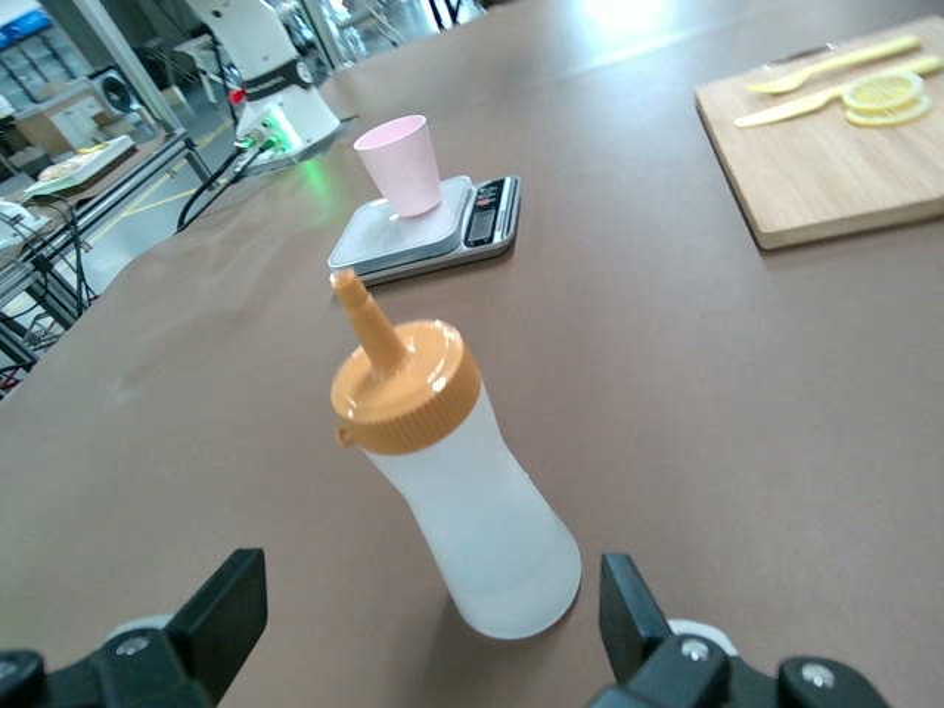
**Question:** Would the pink cup need a longer hook than the ribbed orange nozzle cap at <407, 387> to pull it in to the camera?
**Answer:** yes

**Question:** If this picture were rotated 90 degrees clockwise, which of the ribbed orange nozzle cap at <407, 387> or the pink cup would be further left?
**Answer:** the ribbed orange nozzle cap

